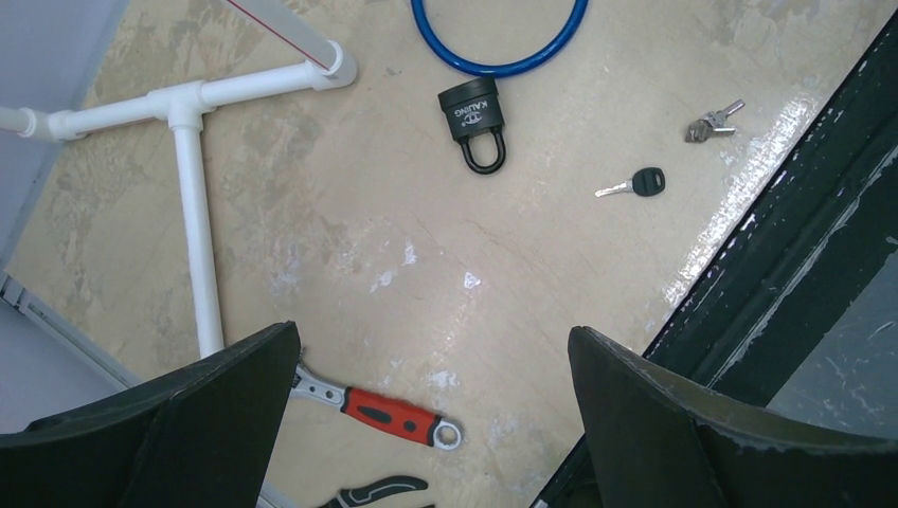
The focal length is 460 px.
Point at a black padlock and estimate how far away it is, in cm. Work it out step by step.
Pixel: (469, 101)
Edges: (464, 84), (496, 170)
Size in the image = sqrt((496 - 464)^2 + (170 - 84)^2) = 92 px
True size: about 8.7 cm
Depth = focal length * true size / size in the image = 460 * 8.7 / 92 = 43.5 cm
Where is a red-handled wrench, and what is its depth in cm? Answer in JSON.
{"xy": [391, 415], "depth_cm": 47.7}
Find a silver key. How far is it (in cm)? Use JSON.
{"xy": [708, 127], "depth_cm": 41.5}
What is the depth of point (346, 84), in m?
0.47
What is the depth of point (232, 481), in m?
0.10
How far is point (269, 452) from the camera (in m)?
0.12
